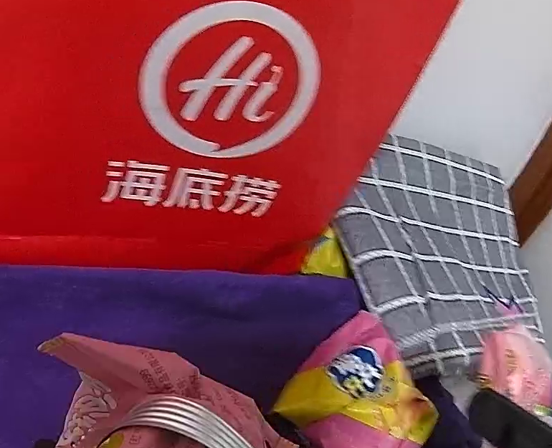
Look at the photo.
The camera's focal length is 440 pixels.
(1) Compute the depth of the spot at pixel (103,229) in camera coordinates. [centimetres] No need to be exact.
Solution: 23 cm
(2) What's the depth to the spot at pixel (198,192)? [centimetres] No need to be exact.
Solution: 24 cm
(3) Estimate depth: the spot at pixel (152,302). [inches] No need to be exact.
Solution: 10 in
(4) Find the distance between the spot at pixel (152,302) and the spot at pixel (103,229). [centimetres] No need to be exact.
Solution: 5 cm
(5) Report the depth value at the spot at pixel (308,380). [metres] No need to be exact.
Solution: 0.24 m
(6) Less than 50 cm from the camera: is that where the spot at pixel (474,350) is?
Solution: yes
